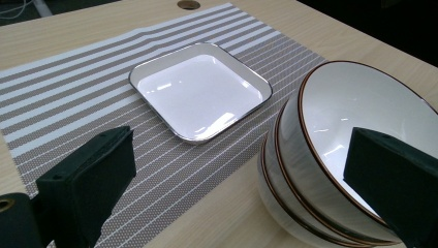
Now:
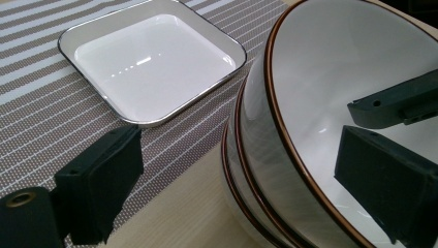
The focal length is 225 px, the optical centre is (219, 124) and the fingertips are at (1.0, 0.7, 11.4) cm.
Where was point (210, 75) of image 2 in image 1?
[243, 105]
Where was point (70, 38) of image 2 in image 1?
[137, 73]
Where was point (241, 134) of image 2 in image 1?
[280, 150]
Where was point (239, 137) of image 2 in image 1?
[278, 152]
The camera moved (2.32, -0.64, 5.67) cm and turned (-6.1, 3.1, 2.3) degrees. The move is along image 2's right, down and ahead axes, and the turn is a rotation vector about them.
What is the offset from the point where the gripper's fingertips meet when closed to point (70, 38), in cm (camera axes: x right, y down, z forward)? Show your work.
In image 1: (137, 73)
Lens distortion: small
Without the rotation = (137, 73) rotated by (6.1, -3.1, -2.3) degrees = (118, 49)
Disparity in x = 118 - 70 = 48 px
Pixels from centre = 118 - 219 = -101 px
Depth = (focal length × move right - pixels from centre × move ahead) / disparity = (225 × 2.32 - (-101) × 5.67) / 48 = (522 - (-572.67)) / 48 = 1094.67 / 48 = 22.8 cm
Right of the camera = (x - centre x) × depth / focal length = (70 - 219) × 22.8 / 225 = -15.1 cm
Down from the camera = (y - centre y) × depth / focal length = (38 - 124) × 22.8 / 225 = -8.7 cm
Offset = (right, down, depth) - fingertips = (-15.1, -8.7, 22.8) - (1.0, 0.7, 11.4) = (-16.1, -9.4, 11.4) cm
Between the fingers? no
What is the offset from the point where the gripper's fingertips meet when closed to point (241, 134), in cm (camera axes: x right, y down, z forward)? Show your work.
In image 1: (280, 150)
Lens distortion: small
Without the rotation = (280, 150) rotated by (6.1, -3.1, -2.3) degrees = (267, 124)
Disparity in x = 267 - 241 = 26 px
Pixels from centre = 267 - 219 = 48 px
Depth = (focal length × move right - pixels from centre × move ahead) / disparity = (225 × 2.32 - 48 × 5.67) / 26 = (522 - 272.16) / 26 = 249.84 / 26 = 9.6 cm
Right of the camera = (x - centre x) × depth / focal length = (241 - 219) × 9.6 / 225 = 0.9 cm
Down from the camera = (y - centre y) × depth / focal length = (134 - 124) × 9.6 / 225 = 0.4 cm
Offset = (right, down, depth) - fingertips = (0.9, 0.4, 9.6) - (1.0, 0.7, 11.4) = (-0.1, -0.3, -1.8) cm
Between the fingers? yes
